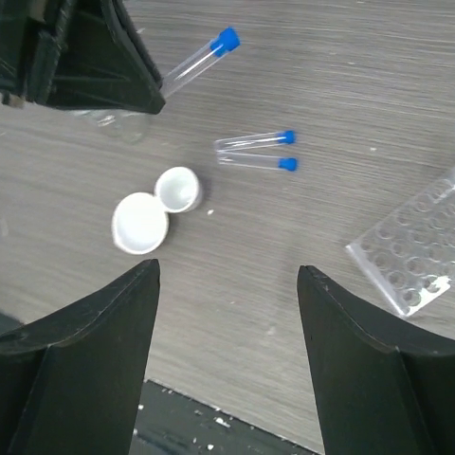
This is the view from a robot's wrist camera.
Estimate the distance between the fingertips and the blue cap located at (x=228, y=40). Use a full sentence.
The separation between the fingertips and the blue cap located at (x=228, y=40) measures 158 millimetres.

